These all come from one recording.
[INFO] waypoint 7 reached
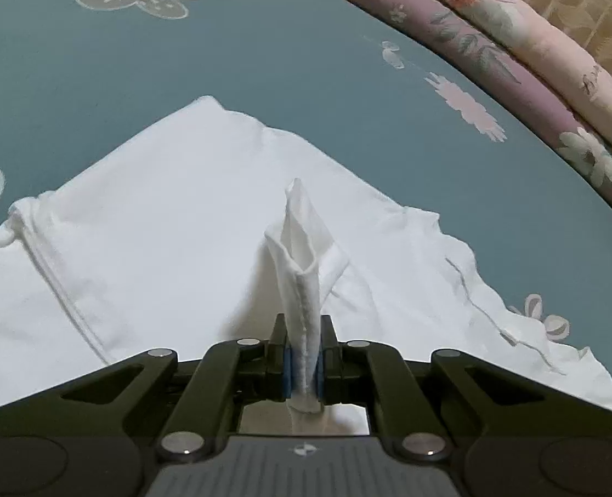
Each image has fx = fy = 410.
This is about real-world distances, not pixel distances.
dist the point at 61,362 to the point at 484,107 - 672 millimetres
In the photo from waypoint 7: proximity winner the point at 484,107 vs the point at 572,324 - the point at 572,324
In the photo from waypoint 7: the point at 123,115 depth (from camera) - 224 millimetres
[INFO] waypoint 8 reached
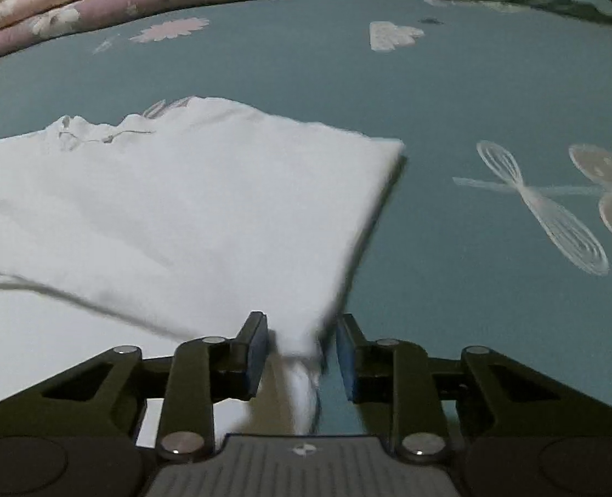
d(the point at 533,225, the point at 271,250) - 146 millimetres
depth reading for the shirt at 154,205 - 234 millimetres
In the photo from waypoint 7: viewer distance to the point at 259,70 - 334 millimetres
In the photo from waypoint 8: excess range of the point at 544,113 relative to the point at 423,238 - 91 millimetres
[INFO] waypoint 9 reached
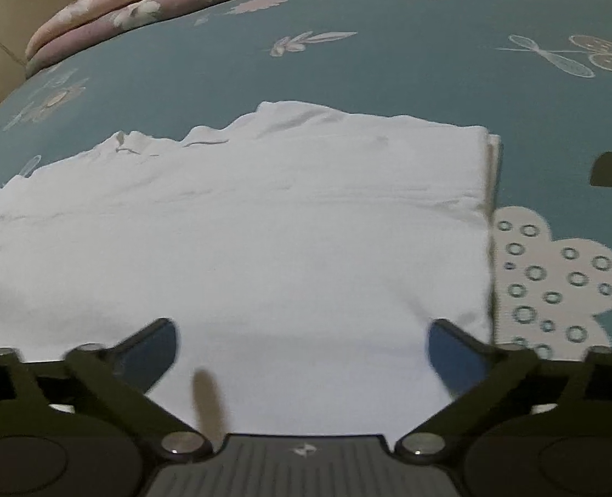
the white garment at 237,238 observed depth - 218 millimetres
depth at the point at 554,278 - 162 millimetres
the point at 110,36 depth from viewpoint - 1125 millimetres
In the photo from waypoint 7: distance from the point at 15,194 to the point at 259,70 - 241 millimetres
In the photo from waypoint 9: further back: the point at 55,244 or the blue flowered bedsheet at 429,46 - the blue flowered bedsheet at 429,46
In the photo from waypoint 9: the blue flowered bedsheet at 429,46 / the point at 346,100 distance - 142 millimetres
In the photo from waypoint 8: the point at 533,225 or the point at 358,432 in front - the point at 358,432
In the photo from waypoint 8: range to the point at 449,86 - 340 millimetres
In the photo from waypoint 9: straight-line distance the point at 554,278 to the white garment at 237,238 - 162 millimetres
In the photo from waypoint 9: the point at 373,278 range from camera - 180 millimetres
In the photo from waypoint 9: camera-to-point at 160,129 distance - 375 millimetres
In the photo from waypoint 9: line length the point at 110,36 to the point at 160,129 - 1085 millimetres
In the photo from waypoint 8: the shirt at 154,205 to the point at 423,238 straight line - 156 millimetres
